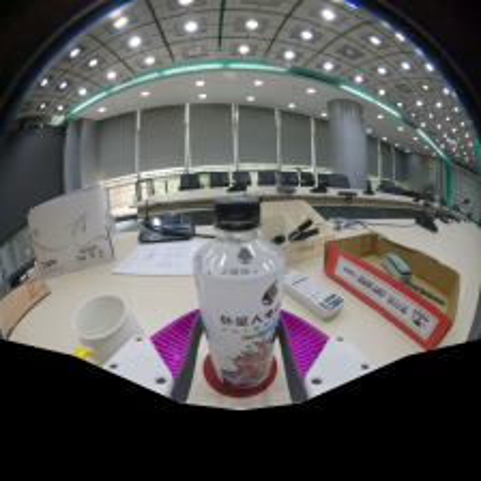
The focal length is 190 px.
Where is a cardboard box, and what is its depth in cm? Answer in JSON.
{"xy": [355, 263], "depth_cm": 30.4}
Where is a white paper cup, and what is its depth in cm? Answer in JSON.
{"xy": [101, 325], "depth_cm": 17.5}
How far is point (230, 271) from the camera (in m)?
0.11
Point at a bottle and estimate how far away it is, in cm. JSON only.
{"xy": [239, 273], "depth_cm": 10.5}
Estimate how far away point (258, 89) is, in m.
3.30
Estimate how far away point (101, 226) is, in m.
0.41
